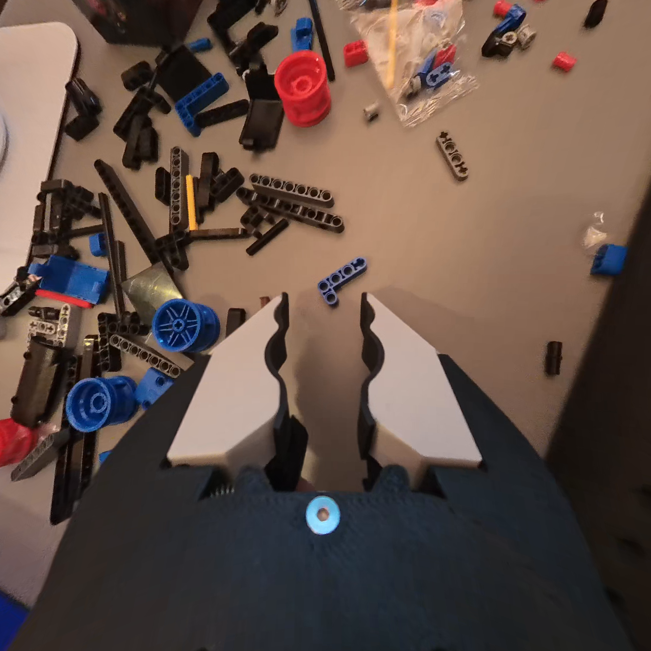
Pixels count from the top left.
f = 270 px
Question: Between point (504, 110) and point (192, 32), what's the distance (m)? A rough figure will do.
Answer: 0.22

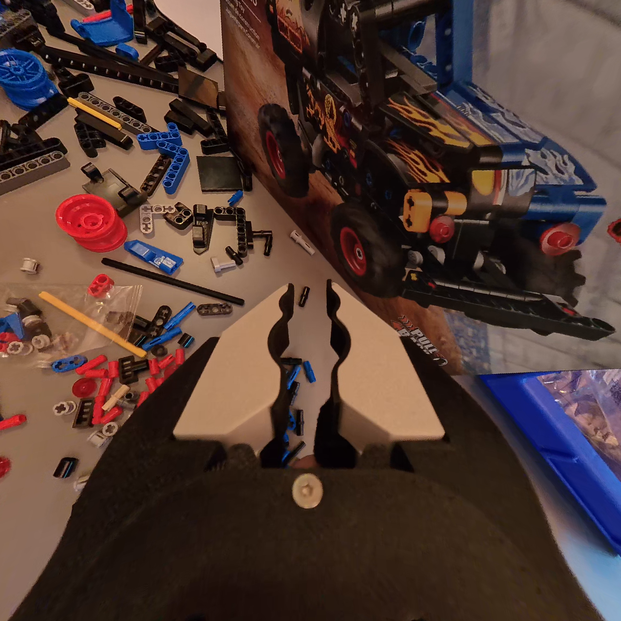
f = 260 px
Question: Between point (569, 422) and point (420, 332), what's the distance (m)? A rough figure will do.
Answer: 0.11

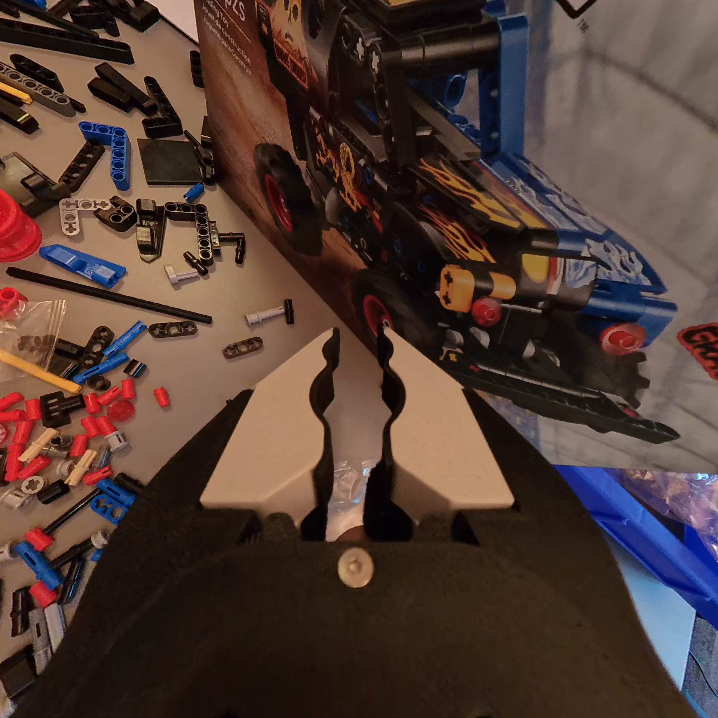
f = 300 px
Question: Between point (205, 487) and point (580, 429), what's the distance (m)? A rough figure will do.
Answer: 0.14

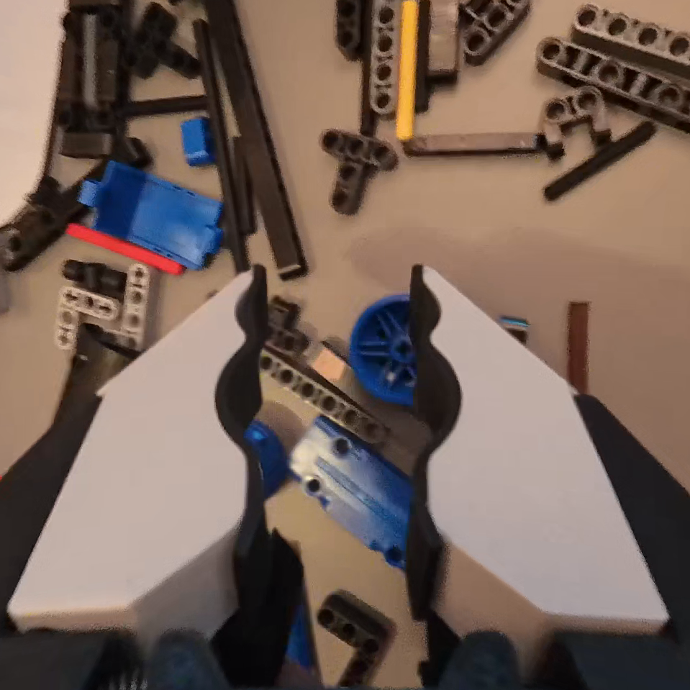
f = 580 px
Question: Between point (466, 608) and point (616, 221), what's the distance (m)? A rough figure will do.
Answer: 0.13

